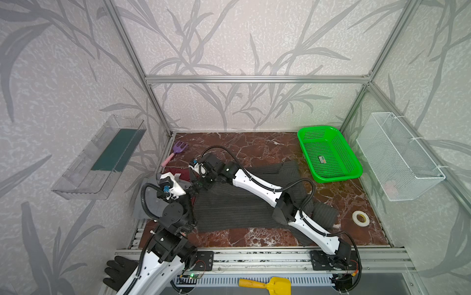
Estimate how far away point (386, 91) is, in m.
0.894
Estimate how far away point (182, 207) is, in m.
0.505
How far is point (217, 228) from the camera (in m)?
0.836
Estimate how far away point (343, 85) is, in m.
1.034
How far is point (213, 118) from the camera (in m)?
1.212
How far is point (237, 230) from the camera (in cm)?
84.1
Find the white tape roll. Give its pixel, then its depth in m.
(356, 213), 0.884 m
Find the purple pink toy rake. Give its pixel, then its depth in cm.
(177, 148), 114.7 cm
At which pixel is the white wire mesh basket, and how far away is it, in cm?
(402, 173), 77.9 cm
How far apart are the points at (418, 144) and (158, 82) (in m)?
1.233
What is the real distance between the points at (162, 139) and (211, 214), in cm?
65.3
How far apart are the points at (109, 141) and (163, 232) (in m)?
0.478
